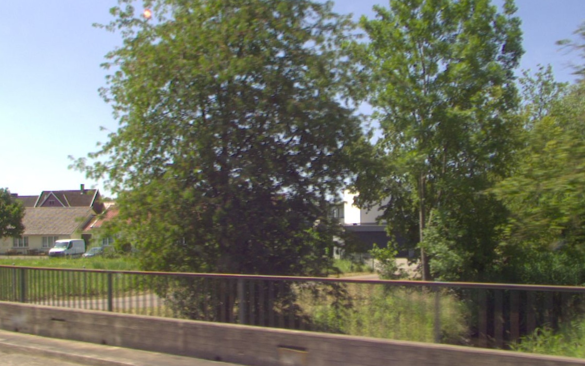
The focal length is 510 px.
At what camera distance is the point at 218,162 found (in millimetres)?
11151

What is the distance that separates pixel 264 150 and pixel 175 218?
7.34ft

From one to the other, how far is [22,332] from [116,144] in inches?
194

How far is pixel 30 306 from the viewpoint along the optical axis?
755 centimetres

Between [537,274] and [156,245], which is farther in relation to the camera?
[537,274]

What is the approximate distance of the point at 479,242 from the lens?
24.7 meters

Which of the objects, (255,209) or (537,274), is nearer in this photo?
(255,209)

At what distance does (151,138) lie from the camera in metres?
12.0

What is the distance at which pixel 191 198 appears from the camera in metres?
9.77

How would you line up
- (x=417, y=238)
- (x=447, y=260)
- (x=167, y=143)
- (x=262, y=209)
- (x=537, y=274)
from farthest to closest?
(x=537, y=274) > (x=417, y=238) > (x=447, y=260) > (x=167, y=143) > (x=262, y=209)

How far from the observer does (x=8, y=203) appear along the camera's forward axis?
2362 inches

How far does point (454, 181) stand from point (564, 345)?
6852mm

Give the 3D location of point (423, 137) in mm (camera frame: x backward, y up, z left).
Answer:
(-23561, 1914, -5882)

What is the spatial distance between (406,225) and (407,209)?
4.45m

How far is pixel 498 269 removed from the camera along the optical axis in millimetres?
27398

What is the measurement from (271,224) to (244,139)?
9.72ft

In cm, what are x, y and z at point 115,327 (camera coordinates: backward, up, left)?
(-659, -184, 236)

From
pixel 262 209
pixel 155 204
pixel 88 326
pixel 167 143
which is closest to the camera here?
pixel 88 326

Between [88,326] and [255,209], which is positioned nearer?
[88,326]

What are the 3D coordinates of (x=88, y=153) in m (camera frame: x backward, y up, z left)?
(-11.09, 0.61, 4.43)

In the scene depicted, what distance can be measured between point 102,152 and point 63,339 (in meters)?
5.11

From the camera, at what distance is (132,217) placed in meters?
9.57

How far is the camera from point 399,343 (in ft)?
55.5
